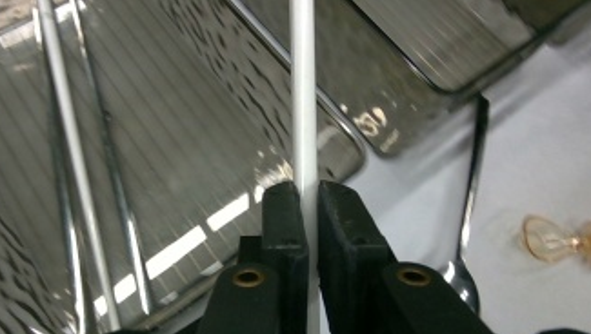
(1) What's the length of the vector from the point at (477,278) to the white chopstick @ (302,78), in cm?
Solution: About 19.8 cm
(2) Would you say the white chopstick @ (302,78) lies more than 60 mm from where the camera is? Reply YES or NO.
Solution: YES
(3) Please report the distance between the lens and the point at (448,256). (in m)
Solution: About 0.237 m
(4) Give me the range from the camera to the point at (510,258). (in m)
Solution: About 0.242 m
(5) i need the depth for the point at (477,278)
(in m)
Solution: About 0.234 m
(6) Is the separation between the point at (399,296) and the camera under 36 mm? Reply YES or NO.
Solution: NO
